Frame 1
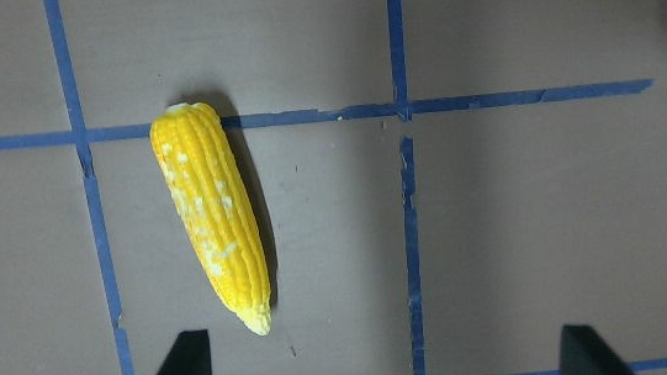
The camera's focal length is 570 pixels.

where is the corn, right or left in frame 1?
Left

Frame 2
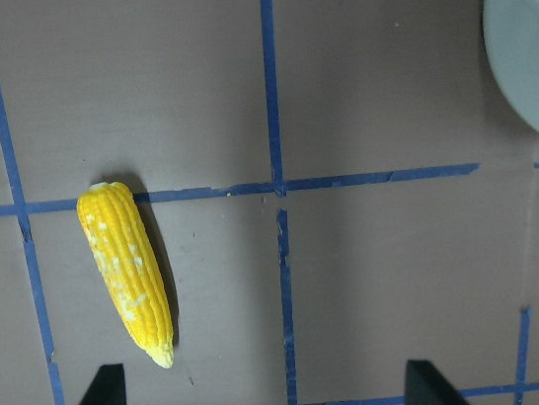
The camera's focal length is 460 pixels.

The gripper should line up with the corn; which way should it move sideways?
Left

